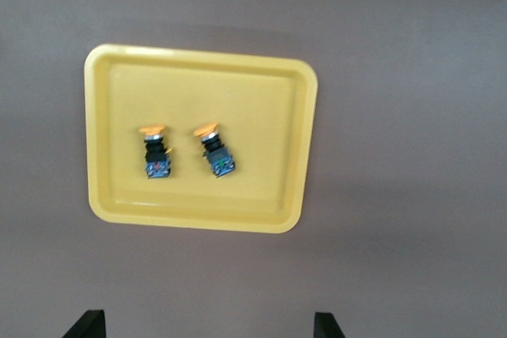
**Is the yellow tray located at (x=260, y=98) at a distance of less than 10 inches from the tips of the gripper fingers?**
No

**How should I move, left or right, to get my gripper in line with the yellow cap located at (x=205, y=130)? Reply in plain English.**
For alignment with the yellow cap located at (x=205, y=130), the direction of travel is left.

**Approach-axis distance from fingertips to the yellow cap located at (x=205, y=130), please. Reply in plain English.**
Looking down the gripper's axis, the fingertips are behind the yellow cap located at (x=205, y=130) by 381 millimeters.

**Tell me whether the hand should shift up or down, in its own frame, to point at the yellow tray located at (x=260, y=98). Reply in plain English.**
In gripper coordinates, the vertical direction toward the yellow tray located at (x=260, y=98) is up.

